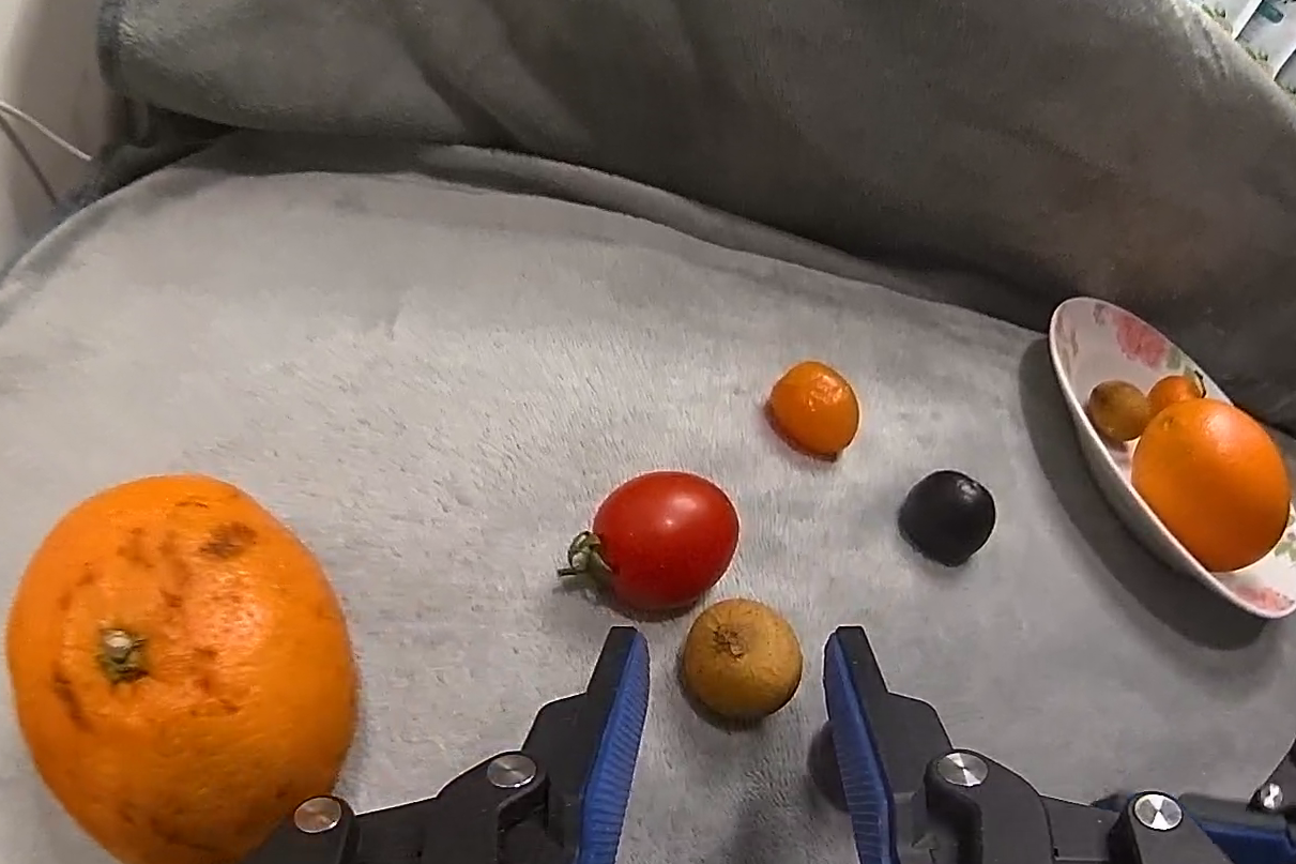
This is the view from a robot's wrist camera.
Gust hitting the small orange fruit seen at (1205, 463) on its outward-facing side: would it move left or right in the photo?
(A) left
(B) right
A
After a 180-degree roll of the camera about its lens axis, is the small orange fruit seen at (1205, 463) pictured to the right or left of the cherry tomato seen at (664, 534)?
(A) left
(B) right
A
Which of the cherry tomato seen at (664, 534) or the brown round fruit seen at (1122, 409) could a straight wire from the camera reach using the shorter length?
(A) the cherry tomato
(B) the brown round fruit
A
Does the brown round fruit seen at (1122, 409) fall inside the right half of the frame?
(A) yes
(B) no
A
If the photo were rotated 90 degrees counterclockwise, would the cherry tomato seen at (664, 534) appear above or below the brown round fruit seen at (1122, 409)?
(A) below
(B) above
A
